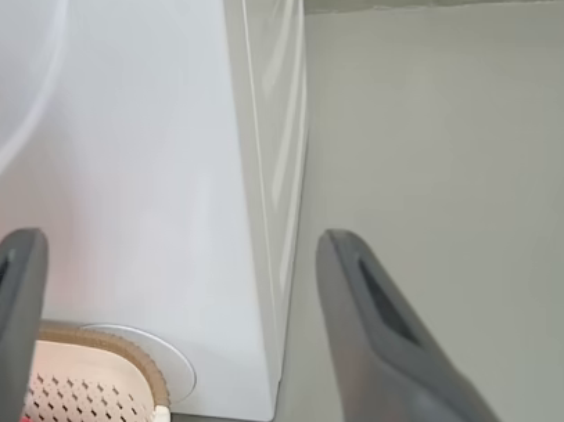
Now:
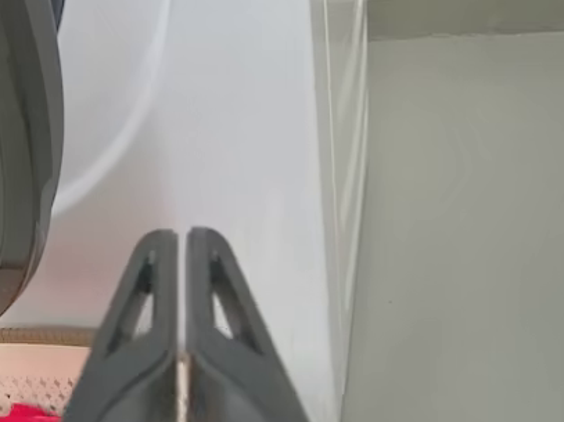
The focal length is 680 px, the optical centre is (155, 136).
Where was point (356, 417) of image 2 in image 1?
[292, 400]
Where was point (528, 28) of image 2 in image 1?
out of view
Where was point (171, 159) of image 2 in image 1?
[82, 139]
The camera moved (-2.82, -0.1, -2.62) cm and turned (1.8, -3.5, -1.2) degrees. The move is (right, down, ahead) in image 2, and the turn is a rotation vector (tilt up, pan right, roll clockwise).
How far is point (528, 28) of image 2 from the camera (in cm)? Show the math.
Same point in image 1: out of view, so can't triangulate
Estimated depth ≈ 104.3 cm
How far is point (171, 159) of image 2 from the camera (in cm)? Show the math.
Same point in image 1: (82, 139)
Lens distortion: small
Without the rotation = (82, 139) rotated by (-1.8, 3.5, 1.2) degrees = (123, 159)
Parallax in x = 123 − 171 = -48 px
Pixels from centre = 123 − 155 = -32 px
Depth = (focal length × move right − pixels from centre × move ahead) / parallax = (680 × (-2.82) − (-32) × (-2.62)) / (-48) = (-1917.6 − 83.84) / (-48) = -2001.44 / (-48) = 41.7 cm
